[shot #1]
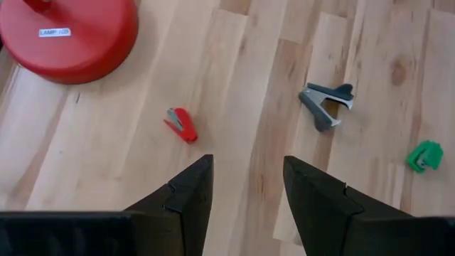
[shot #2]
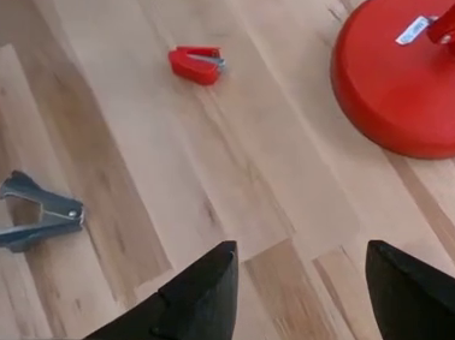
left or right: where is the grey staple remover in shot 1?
right
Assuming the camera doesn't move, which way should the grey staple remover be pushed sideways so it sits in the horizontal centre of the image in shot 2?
right
